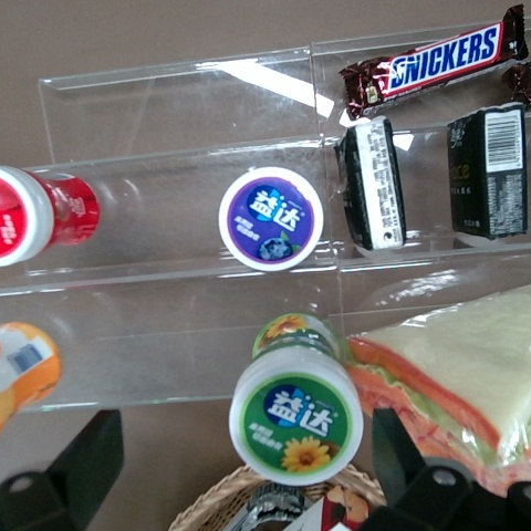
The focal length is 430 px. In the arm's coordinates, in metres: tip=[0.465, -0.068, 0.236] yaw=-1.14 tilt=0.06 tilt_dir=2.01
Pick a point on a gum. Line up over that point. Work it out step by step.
Gum: pixel (295, 414)
Where the gripper would land: (256, 393)
Gap right in the image ≈ 0.016 m
Gap up in the image ≈ -0.008 m
Image right, in the arm's axes = (cos(yaw), sin(yaw)) = (cos(-1.14), sin(-1.14)) = (0.418, -0.909)
Image up, in the arm's axes = (-sin(yaw), cos(yaw)) = (0.909, 0.418)
Move = gap right * image right + gap up * image up = 0.016 * (0.418, -0.909) + (-0.008) * (0.909, 0.418) = (-0.001, -0.018) m
New position = tip + move = (0.465, -0.068) + (-0.001, -0.018) = (0.464, -0.086) m
Length of the move = sqrt((-0.001)^2 + (-0.018)^2) = 0.018 m
Lined up to begin with (within 0.02 m)? 0.018 < 0.02, so yes
